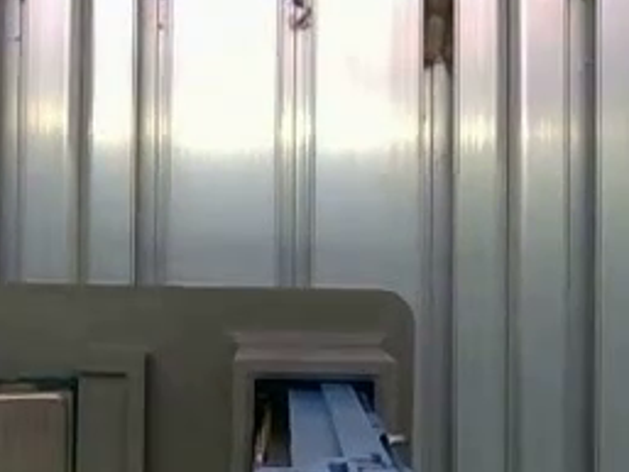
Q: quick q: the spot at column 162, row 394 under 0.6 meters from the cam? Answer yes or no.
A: yes
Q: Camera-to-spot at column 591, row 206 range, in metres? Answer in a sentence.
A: It's 0.276 meters away.
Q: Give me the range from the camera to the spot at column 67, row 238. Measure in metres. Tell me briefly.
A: Looks like 0.268 meters.
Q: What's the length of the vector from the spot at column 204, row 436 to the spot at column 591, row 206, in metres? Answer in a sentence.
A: I get 0.125 meters.
